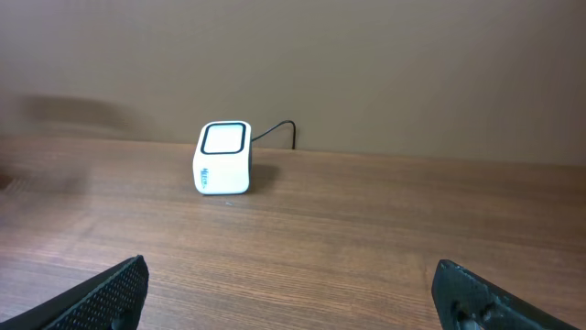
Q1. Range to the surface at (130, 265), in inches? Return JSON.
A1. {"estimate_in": 3.4}

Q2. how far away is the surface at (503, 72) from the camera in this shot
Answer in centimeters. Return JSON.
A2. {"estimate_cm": 50.0}

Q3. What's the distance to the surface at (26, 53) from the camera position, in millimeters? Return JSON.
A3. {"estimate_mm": 671}

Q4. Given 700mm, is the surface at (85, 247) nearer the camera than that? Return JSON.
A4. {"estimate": true}

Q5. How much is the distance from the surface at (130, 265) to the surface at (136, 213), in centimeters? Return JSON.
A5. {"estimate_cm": 40.8}

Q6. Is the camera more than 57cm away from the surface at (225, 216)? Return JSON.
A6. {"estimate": false}

